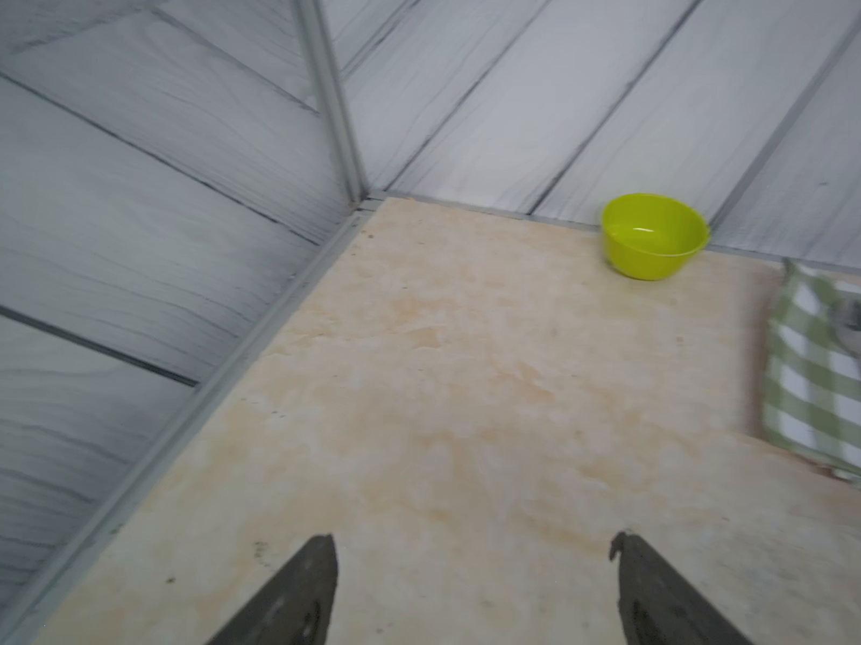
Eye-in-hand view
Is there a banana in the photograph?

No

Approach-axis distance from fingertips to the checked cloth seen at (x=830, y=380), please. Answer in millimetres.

About 196 millimeters along the axis.

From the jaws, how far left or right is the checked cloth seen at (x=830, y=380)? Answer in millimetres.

Estimate: 308 millimeters to the right.

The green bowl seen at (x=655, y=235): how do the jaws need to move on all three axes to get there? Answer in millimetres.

Approximately 228 millimeters to the right, 0 millimeters up and 377 millimeters forward.

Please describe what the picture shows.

A pale, mottled surface bordered by whitish panelled walls holds a yellow-green bowl and a green-and-white checked cloth with a grey object on it, while two dark gripper fingers appear at the bottom edge.

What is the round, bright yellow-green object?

A bowl

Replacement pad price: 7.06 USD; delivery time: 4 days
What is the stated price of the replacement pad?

7.06 USD

